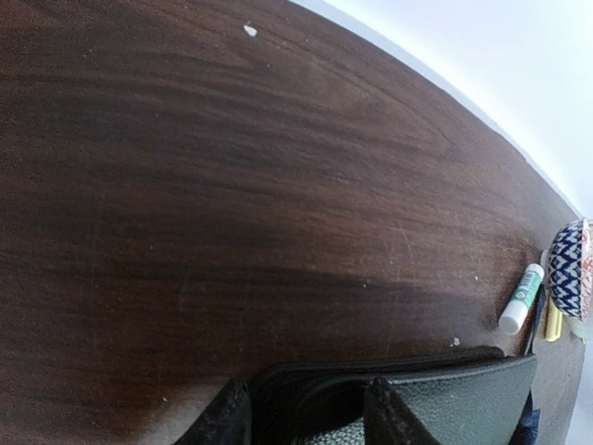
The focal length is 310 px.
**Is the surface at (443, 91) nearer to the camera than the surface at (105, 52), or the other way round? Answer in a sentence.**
Between the surface at (105, 52) and the surface at (443, 91), the lens is nearest to the surface at (105, 52).

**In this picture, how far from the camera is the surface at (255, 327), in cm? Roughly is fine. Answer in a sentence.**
The distance from the camera to the surface at (255, 327) is 11 cm.

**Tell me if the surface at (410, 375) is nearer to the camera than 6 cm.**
No

